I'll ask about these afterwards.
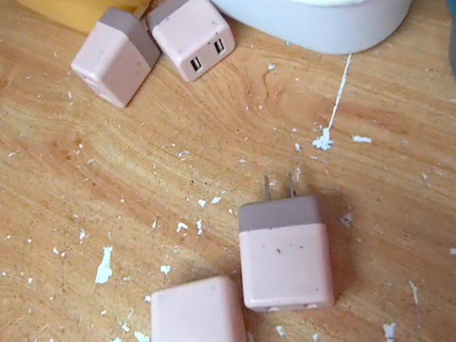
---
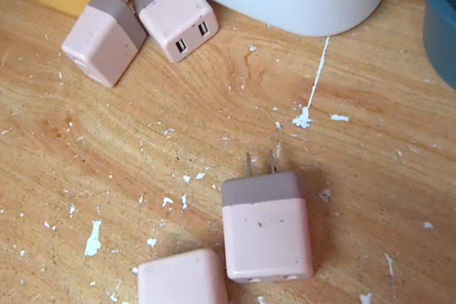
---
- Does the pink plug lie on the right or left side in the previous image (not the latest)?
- Left
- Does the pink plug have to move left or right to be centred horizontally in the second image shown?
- Right
